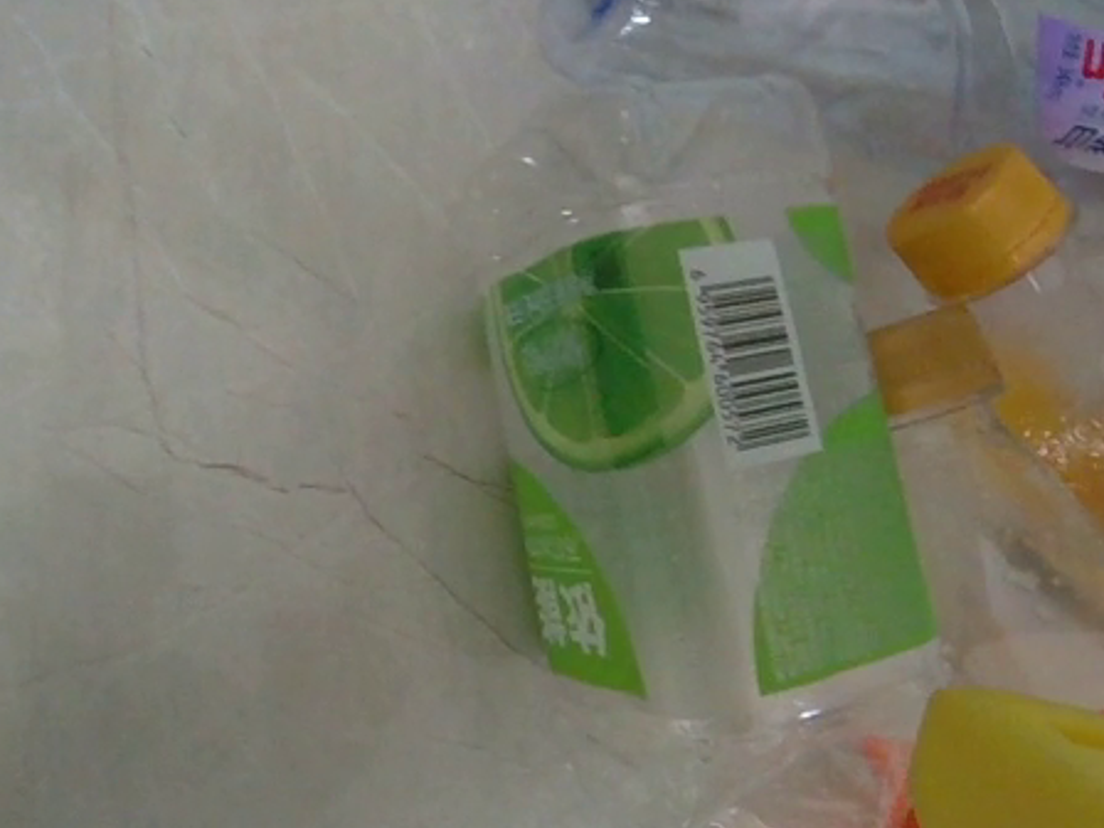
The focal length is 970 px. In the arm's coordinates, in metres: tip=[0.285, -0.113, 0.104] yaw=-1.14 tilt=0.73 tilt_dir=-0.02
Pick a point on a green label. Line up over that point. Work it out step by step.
Green label: at (706, 452)
Where the gripper would land: (248, 663)
Offset right in the picture ≈ 0.055 m
Offset up in the picture ≈ 0.033 m
Picture right, in the arm's axes = (cos(yaw), sin(yaw)) = (cos(-1.14), sin(-1.14)) = (0.418, -0.909)
Picture up, in the arm's axes = (-sin(yaw), cos(yaw)) = (0.909, 0.418)
Move = offset right × picture right + offset up × picture up = 0.055 × (0.418, -0.909) + 0.033 × (0.909, 0.418) = (0.053, -0.036) m
Target = tip + move = (0.285, -0.113) + (0.053, -0.036) = (0.338, -0.149) m
Length of the move = √(0.053² + (-0.036)²) = 0.064 m
Lined up already (within 0.02 m)? 0.064 ≥ 0.02, so no
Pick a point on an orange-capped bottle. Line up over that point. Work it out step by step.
Orange-capped bottle: at (977, 220)
Where the gripper would land: (248, 663)
Offset right in the picture ≈ 0.132 m
Offset up in the picture ≈ 0.083 m
Picture right, in the arm's axes = (cos(yaw), sin(yaw)) = (cos(-1.14), sin(-1.14)) = (0.418, -0.909)
Picture up, in the arm's axes = (-sin(yaw), cos(yaw)) = (0.909, 0.418)
Move = offset right × picture right + offset up × picture up = 0.132 × (0.418, -0.909) + 0.083 × (0.909, 0.418) = (0.131, -0.085) m
Target = tip + move = (0.285, -0.113) + (0.131, -0.085) = (0.416, -0.198) m
Length of the move = √(0.131² + (-0.085)²) = 0.156 m
Lined up already (within 0.02 m)? 0.156 ≥ 0.02, so no
